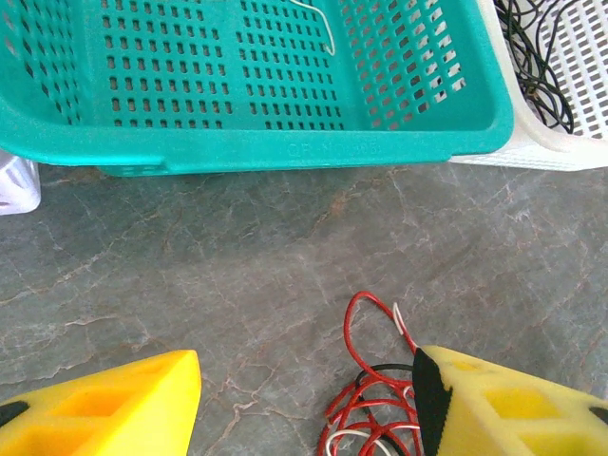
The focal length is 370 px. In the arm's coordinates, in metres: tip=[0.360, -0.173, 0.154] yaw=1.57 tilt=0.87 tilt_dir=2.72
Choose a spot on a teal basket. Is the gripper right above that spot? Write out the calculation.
Teal basket: pixel (136, 87)
Going straight down, the gripper lands at: (200, 358)
Offset right in the image: about -0.054 m
Offset up in the image: about 0.165 m
Image right, in the arm's axes = (cos(yaw), sin(yaw)) = (cos(1.57), sin(1.57)) = (0.001, 1.000)
Image up, in the arm's axes = (-sin(yaw), cos(yaw)) = (-1.000, 0.001)
Move = offset right * image right + offset up * image up = -0.054 * (0.001, 1.000) + 0.165 * (-1.000, 0.001) = (-0.165, -0.054) m
Goal = tip + move = (0.360, -0.173) + (-0.165, -0.054) = (0.195, -0.227) m
Distance to move = sqrt((-0.165)^2 + (-0.054)^2) = 0.174 m
Lined up (within 0.02 m)? 0.174 >= 0.02, so no
